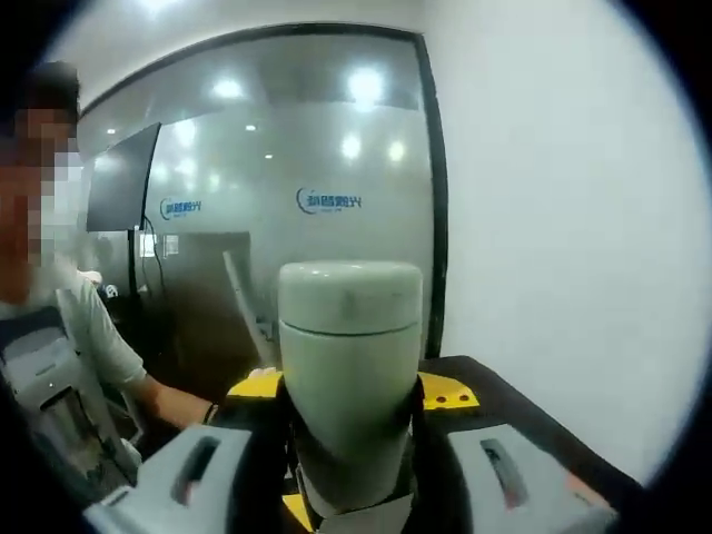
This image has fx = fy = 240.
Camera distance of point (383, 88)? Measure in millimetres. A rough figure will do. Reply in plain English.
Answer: It's roughly 833 mm from the lens.
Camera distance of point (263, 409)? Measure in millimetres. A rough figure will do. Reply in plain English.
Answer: It's roughly 69 mm from the lens.
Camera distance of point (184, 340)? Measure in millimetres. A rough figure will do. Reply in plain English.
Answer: It's roughly 846 mm from the lens.
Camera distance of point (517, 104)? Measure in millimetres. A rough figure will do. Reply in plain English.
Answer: It's roughly 396 mm from the lens.
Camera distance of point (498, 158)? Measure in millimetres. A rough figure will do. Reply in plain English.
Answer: It's roughly 533 mm from the lens.
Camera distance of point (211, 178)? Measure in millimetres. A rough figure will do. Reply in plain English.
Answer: It's roughly 797 mm from the lens.
